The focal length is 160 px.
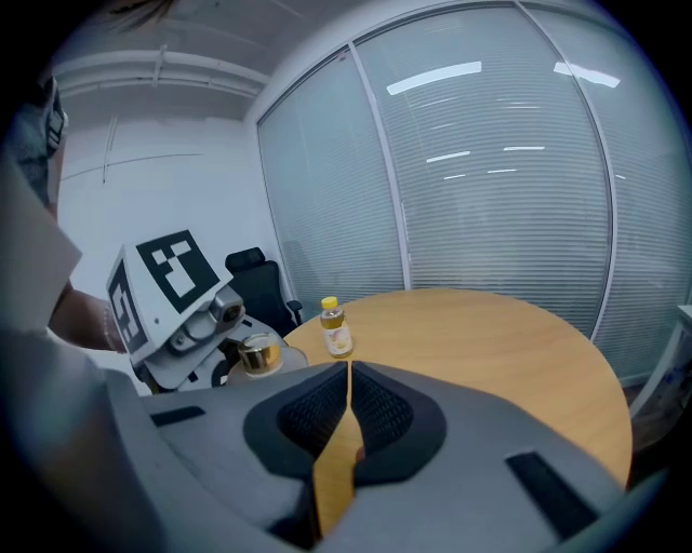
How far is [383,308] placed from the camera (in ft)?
2.26

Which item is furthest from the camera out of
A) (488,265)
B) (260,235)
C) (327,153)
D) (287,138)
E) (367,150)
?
(260,235)

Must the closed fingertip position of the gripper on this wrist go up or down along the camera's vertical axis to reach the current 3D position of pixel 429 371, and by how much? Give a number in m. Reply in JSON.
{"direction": "down", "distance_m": 0.158}

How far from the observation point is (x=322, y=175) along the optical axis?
93.3 cm

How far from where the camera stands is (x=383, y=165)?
0.73 meters

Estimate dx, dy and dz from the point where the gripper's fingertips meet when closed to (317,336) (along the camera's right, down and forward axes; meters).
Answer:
(-0.105, 0.155, 0.468)

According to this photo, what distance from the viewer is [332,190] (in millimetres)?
936

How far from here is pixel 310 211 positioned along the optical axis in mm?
1079

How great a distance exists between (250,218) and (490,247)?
177.7 cm

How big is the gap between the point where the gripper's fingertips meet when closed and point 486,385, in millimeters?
357

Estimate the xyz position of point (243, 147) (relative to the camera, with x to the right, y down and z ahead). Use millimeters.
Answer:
(-1065, -1355, 1232)

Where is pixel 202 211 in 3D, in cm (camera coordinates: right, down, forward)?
(-122.6, -58.0, 105.2)

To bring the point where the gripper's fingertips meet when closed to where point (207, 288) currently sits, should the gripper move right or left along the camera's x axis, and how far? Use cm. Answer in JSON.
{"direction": "left", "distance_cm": 10.4}

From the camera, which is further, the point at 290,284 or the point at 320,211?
the point at 290,284

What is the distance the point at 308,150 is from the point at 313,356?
121.0cm

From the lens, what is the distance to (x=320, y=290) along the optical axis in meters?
1.28

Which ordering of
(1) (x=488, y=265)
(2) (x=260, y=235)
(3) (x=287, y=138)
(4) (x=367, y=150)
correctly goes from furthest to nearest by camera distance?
(2) (x=260, y=235)
(3) (x=287, y=138)
(4) (x=367, y=150)
(1) (x=488, y=265)

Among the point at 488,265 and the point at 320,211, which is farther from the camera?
the point at 320,211

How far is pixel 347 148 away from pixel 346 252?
24.60 inches

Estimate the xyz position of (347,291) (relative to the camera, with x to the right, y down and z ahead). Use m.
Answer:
(-0.003, 0.080, 1.129)

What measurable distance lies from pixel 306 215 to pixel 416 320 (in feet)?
3.25

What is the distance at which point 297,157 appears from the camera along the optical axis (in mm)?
985

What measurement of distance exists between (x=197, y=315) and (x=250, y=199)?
5.514 feet

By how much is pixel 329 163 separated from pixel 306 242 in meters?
0.57

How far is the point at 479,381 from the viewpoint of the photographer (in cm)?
25.3

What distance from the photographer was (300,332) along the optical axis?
0.63m
